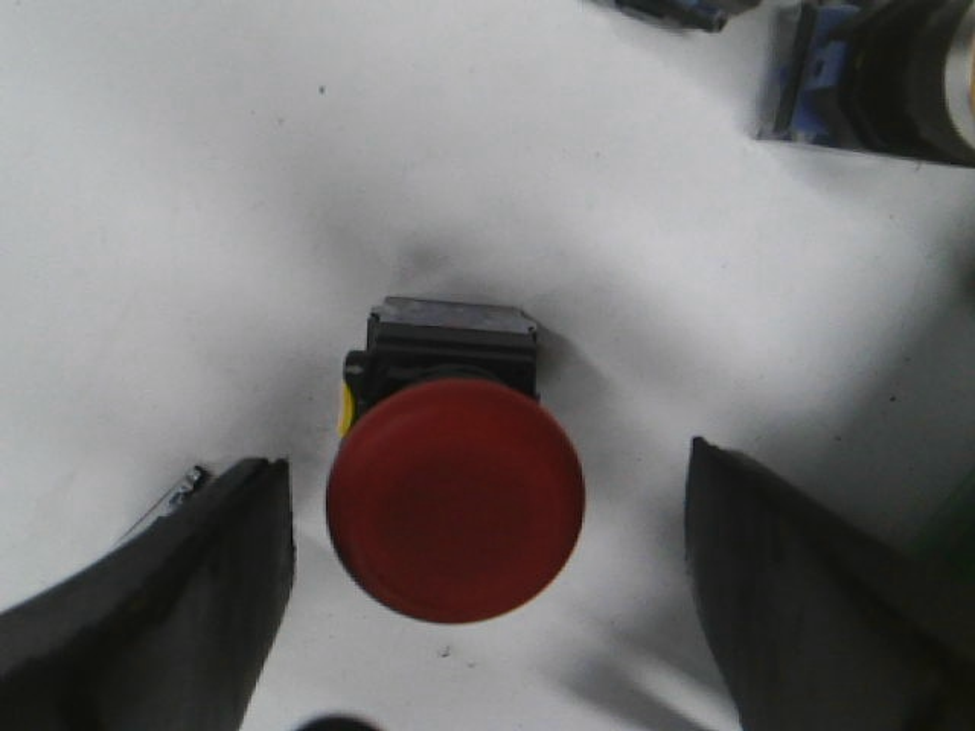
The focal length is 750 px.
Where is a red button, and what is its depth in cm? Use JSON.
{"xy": [454, 503], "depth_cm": 10.8}
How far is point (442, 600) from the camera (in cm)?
11.2
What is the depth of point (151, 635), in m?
0.074
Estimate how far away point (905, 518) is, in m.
0.199
